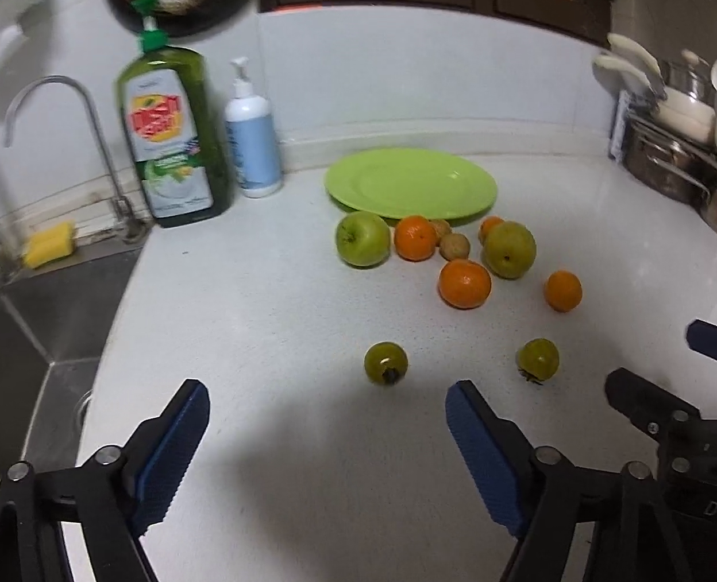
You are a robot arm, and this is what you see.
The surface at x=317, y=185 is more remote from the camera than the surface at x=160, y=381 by 0.239 m.
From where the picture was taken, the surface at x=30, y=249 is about 0.372 m away.
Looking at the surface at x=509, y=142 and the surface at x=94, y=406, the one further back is the surface at x=509, y=142.
